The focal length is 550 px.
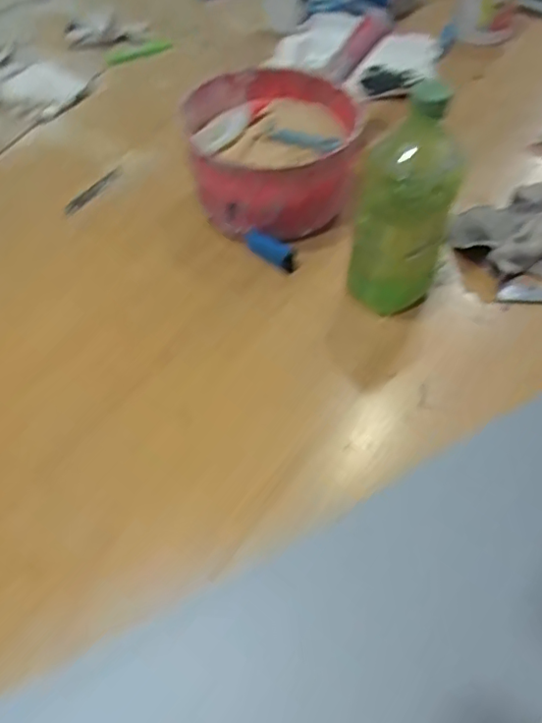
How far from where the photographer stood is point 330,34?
0.866m

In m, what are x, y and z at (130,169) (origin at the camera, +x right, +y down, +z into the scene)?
(-0.178, -0.243, 0.696)

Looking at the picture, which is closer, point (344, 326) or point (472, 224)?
point (344, 326)

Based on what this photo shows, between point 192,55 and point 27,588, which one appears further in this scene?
point 192,55

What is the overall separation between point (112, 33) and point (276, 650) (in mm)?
946

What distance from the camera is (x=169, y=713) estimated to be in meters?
0.353

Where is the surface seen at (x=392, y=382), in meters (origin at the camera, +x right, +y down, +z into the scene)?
(0.113, 0.020, 0.511)

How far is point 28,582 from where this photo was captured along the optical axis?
40.8 cm

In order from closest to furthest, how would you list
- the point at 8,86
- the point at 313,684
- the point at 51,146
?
the point at 313,684, the point at 51,146, the point at 8,86

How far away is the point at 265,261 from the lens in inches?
23.81

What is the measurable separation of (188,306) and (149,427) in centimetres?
13.6

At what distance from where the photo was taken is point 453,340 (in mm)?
539

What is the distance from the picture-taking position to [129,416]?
0.501m

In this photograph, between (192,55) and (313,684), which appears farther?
(192,55)

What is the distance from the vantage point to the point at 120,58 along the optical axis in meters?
0.897

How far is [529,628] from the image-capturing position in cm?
36.7

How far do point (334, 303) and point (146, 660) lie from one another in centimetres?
35.1

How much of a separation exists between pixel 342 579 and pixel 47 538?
232mm

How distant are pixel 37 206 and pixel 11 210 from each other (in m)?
0.031

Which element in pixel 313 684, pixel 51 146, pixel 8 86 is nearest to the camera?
pixel 313 684

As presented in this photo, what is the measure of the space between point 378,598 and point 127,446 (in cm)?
24.1

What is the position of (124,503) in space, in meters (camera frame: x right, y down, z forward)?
(-0.120, 0.116, 0.448)

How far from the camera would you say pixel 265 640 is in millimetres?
391
